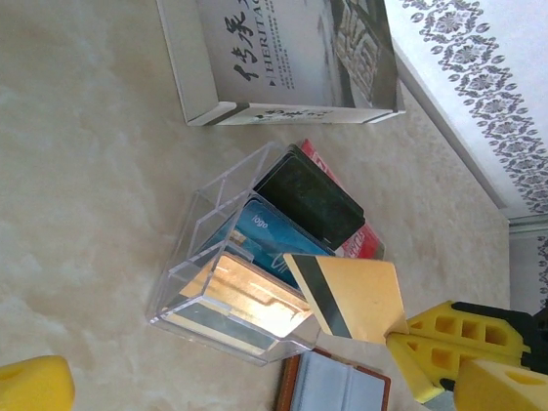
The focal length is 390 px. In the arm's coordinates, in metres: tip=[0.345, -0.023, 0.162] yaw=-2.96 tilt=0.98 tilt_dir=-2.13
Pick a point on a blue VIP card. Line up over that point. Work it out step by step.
Blue VIP card: pixel (265, 233)
Going straight down, the gripper lands at: (57, 343)
Gap right in the picture ~ 0.095 m
Gap up in the picture ~ 0.065 m
Picture right, in the arm's axes = (cos(yaw), sin(yaw)) = (cos(-2.96), sin(-2.96)) = (-0.984, -0.181)
Picture up, in the arm's axes = (-sin(yaw), cos(yaw)) = (0.181, -0.984)
Move = gap right * picture right + gap up * picture up = 0.095 * (-0.984, -0.181) + 0.065 * (0.181, -0.984) = (-0.082, -0.081) m
New position = tip + move = (0.345, -0.023) + (-0.082, -0.081) = (0.263, -0.104) m
Length of the move = sqrt((-0.082)**2 + (-0.081)**2) = 0.115 m
Lined up to begin with (within 0.02 m)? 0.115 >= 0.02, so no
